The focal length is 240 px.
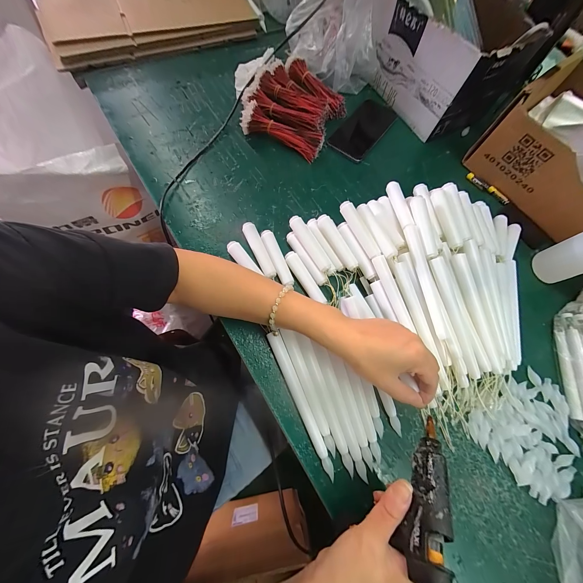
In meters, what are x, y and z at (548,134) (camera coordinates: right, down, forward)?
(0.350, -0.214, 0.333)

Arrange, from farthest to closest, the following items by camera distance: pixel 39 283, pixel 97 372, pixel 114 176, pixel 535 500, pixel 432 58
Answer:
pixel 114 176 → pixel 432 58 → pixel 535 500 → pixel 97 372 → pixel 39 283

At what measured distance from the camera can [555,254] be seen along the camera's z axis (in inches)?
14.39

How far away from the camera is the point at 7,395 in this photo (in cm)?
15.0

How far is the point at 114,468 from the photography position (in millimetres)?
225

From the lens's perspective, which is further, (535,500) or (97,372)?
(535,500)

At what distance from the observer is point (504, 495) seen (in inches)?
11.10

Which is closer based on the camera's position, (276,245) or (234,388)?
(276,245)

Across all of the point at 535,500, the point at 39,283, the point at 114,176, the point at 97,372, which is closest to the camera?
the point at 39,283

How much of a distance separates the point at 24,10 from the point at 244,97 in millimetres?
642

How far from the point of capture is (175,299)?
291 mm

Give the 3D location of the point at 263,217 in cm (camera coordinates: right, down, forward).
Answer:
(-4.4, -11.7, 38.9)

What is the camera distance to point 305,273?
1.151 feet

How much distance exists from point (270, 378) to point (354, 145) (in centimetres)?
54.4

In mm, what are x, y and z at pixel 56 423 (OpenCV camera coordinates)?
(-176, 99, 183)

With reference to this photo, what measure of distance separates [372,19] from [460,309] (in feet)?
1.583

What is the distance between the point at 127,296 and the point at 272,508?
3.005 ft

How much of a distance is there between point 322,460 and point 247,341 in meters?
0.159

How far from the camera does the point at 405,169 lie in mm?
439

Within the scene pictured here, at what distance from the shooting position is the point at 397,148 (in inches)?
17.92

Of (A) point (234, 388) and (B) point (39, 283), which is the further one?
(A) point (234, 388)

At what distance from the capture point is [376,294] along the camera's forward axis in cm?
33.4

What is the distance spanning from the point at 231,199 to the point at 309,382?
0.984ft
